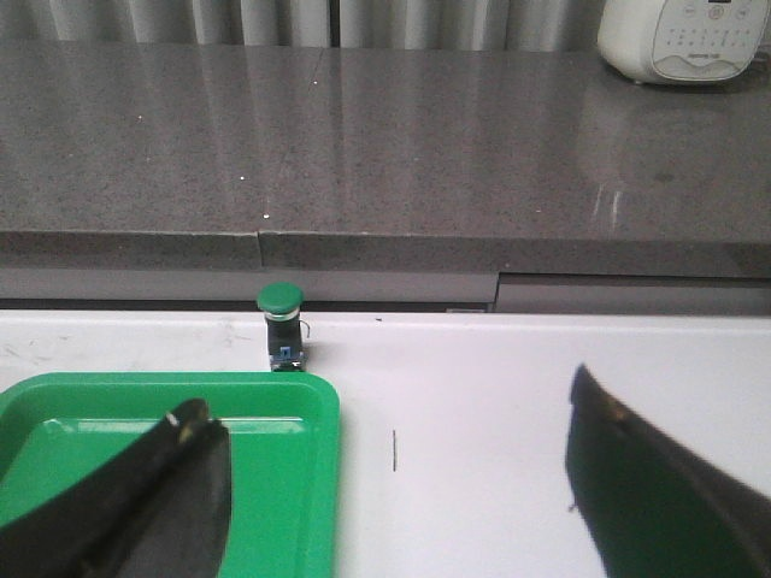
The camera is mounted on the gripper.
### how far is the hand from the green tray at [65, 422] at the finger tips
No need to be exact.
~444 millimetres

### How far forward along the tool axis does the green button at [280, 298] sit relative to the gripper's fingertips? No need to be exact.
~355 millimetres

### How far must I translate sideways so my jaws align with the green button at [280, 298]? No need to be exact.
left: 90 millimetres

